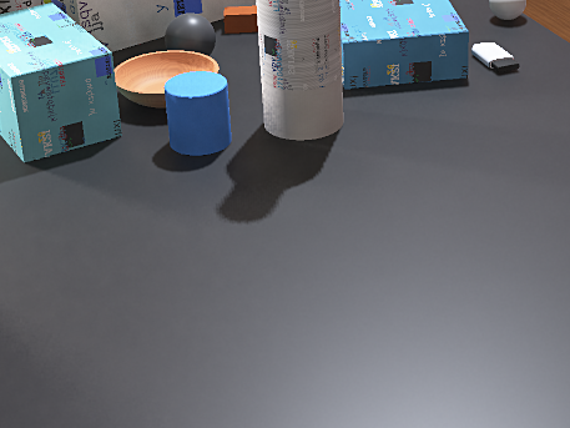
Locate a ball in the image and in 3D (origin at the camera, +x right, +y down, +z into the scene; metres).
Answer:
[190,34], at (-0.078, -0.147, 1.064)

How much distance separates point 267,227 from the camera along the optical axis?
85.0cm

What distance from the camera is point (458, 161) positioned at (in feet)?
3.008

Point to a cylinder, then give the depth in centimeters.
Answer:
(197, 112), 92.7 centimeters

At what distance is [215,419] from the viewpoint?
0.681m

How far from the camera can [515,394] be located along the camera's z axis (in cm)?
68.8

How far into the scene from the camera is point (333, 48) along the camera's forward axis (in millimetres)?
935

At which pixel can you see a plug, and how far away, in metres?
(494,56), 1.051 metres
